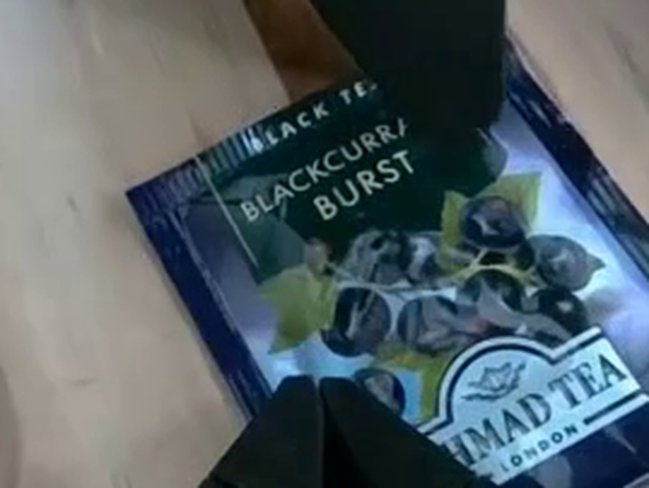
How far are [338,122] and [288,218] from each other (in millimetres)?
19

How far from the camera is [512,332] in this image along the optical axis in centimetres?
11.1

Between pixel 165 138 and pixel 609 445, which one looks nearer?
pixel 609 445

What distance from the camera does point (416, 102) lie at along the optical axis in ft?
0.323

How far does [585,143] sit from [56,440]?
92 millimetres

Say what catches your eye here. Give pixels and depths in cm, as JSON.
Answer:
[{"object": "dark blackcurrant sachet", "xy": [469, 298], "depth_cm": 11.3}]

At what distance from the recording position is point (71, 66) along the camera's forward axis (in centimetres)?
13.4

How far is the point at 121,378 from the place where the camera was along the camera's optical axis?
0.111m

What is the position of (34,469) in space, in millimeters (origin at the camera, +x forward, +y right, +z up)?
(103, -40, -31)

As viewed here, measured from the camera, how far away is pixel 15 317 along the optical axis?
0.369 feet

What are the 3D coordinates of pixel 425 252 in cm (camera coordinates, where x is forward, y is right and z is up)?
(11.6, 1.4, -0.1)

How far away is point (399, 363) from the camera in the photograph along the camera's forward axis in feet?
0.357

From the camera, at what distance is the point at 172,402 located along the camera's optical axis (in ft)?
0.361

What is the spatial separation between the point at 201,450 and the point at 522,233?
5.6cm

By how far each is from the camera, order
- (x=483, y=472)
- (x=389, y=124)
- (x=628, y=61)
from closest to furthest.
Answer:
(x=483, y=472), (x=389, y=124), (x=628, y=61)

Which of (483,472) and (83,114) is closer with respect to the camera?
(483,472)

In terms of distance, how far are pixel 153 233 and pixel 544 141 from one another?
0.207ft

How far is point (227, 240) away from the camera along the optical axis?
0.120 meters
